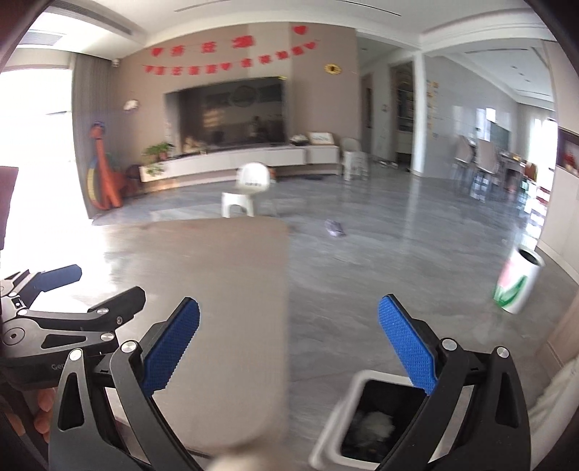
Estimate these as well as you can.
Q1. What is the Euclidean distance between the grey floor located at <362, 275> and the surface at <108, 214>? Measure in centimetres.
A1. 304.8 centimetres

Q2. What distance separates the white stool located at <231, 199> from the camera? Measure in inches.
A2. 61.9 inches

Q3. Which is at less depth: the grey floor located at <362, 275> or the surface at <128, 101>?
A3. the grey floor located at <362, 275>

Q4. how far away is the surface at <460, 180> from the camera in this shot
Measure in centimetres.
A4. 294.5 centimetres

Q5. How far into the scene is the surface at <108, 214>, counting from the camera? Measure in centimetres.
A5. 221.5 centimetres

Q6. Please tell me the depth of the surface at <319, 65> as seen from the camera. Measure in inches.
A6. 90.7 inches

